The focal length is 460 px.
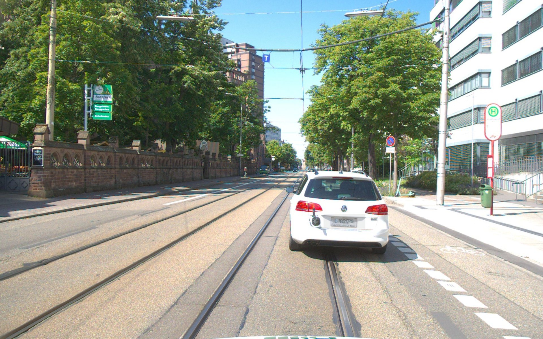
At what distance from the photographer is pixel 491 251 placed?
9.38m

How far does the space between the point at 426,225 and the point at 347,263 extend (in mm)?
6781

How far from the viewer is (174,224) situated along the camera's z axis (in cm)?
1179

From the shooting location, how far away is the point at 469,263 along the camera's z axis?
7.81 metres

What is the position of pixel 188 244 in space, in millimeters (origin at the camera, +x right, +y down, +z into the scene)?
(-1686, 1438, 8825)

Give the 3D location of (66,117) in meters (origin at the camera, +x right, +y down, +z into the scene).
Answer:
(-11.72, -2.63, 25.52)

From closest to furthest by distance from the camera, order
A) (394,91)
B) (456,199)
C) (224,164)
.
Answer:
(456,199)
(394,91)
(224,164)

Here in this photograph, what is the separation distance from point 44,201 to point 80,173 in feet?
14.0

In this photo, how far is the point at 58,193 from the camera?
1934 cm

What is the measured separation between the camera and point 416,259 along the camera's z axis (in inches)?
313

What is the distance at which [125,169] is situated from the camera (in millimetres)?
26773

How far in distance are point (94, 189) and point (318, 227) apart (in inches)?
721

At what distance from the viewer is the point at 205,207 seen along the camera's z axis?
56.5ft

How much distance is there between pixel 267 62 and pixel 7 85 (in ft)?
64.1

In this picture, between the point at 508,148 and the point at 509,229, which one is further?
the point at 508,148

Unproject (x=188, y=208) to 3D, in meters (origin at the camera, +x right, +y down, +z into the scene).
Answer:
(-3.16, 1.45, 16.56)

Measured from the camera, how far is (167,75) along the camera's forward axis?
141 ft

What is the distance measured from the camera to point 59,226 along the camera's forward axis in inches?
448

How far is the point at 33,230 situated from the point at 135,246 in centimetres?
326

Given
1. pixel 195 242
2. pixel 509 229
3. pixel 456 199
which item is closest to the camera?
pixel 195 242

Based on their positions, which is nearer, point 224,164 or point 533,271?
point 533,271

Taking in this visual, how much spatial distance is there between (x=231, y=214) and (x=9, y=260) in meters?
8.05

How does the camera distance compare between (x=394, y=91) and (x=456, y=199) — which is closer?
(x=456, y=199)
